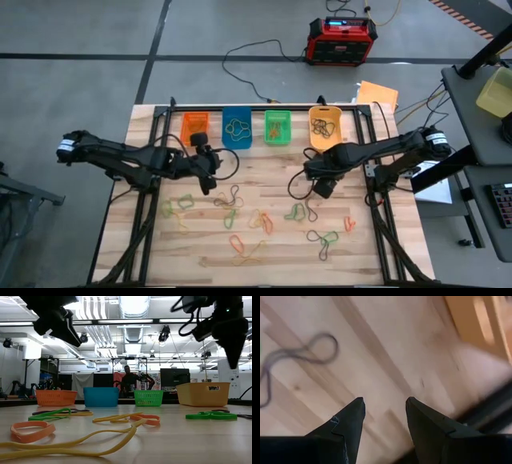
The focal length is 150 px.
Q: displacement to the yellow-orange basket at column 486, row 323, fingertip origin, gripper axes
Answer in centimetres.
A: 10.0 cm right, 5.4 cm up and 6.1 cm forward.
